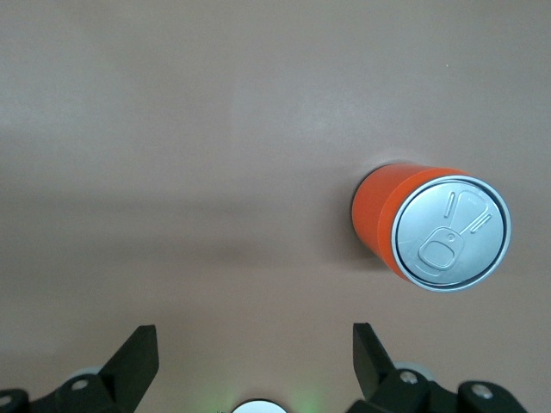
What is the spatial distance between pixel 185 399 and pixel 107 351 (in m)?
0.20

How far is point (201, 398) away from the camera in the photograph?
724 millimetres

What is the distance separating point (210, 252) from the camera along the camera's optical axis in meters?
0.67

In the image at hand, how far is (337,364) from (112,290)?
1.632 feet

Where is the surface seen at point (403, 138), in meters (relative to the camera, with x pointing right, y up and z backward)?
(0.236, 0.131, -0.624)

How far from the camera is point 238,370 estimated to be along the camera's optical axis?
71.2 cm

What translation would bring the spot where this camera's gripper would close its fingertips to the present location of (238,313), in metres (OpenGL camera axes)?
(-0.071, -0.159, -0.524)

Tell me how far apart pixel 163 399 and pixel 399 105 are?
78.4 cm

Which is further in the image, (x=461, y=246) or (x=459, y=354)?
(x=459, y=354)

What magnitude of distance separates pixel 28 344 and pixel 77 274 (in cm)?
19.8

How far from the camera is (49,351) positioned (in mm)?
705

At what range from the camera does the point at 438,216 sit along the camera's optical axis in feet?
1.46

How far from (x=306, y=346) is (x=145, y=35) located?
68.1cm

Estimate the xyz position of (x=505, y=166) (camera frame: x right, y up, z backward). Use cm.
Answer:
(43.7, 7.9, -63.2)

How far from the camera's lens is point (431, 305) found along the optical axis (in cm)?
68.3

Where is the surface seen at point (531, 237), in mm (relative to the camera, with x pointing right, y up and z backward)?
(505, -58, -656)

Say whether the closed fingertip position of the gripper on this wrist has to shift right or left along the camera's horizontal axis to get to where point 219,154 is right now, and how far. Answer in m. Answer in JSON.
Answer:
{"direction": "left", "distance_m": 0.098}

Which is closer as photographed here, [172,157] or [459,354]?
[172,157]

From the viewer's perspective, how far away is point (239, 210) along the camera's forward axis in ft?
2.13

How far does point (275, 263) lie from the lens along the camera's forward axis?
66.9cm

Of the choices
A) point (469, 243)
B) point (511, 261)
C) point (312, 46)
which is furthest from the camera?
point (511, 261)

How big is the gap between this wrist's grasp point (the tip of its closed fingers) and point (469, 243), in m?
0.39

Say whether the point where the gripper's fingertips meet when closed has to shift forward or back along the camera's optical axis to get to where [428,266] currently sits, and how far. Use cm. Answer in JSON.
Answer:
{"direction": "forward", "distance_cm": 29.5}

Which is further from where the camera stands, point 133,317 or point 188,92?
point 133,317

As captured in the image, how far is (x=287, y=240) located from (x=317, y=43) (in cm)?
36.9

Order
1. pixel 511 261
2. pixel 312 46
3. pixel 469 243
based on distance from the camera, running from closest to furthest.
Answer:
pixel 469 243
pixel 312 46
pixel 511 261

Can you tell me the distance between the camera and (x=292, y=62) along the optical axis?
1.971ft
